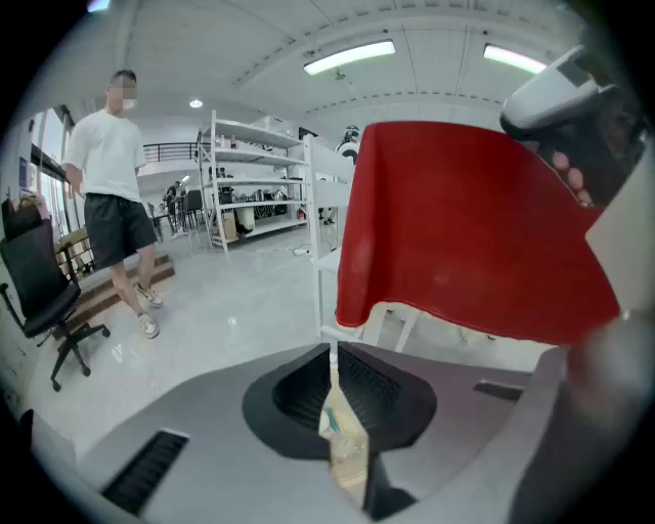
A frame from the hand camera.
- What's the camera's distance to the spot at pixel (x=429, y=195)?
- From the lens, the spot at pixel (x=429, y=195) is about 21.8 centimeters away.
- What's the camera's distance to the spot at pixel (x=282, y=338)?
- From the lens, the spot at pixel (x=282, y=338) is about 76.6 centimeters away.
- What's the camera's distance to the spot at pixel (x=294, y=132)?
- From the lens, the spot at pixel (x=294, y=132) is about 288.2 centimeters away.
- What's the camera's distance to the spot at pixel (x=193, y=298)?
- From the lens, the spot at pixel (x=193, y=298) is about 99.9 centimeters away.
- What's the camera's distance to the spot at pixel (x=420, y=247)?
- From the lens, the spot at pixel (x=420, y=247) is about 26.3 centimeters away.
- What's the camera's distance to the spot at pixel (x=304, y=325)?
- From the lens, the spot at pixel (x=304, y=325) is about 85.6 centimeters away.
